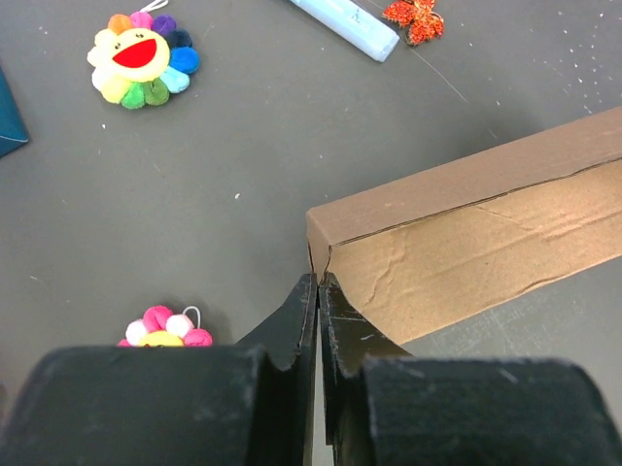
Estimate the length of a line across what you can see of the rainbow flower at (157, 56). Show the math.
True span ≈ 6.6 cm
Opposite edges: (95, 67), (193, 50)
Span in pixels = √((193 - 95)² + (67 - 50)²) = 99 px
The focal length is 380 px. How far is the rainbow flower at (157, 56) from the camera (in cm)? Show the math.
Depth = focal length × true span / span in pixels = 380 × 6.6 / 99 = 25.3 cm
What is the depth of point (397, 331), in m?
0.166
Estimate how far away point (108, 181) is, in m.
0.257
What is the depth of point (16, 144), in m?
0.250
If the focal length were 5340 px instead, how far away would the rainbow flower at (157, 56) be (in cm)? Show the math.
Depth = focal length × true span / span in pixels = 5340 × 6.6 / 99 = 356.0 cm
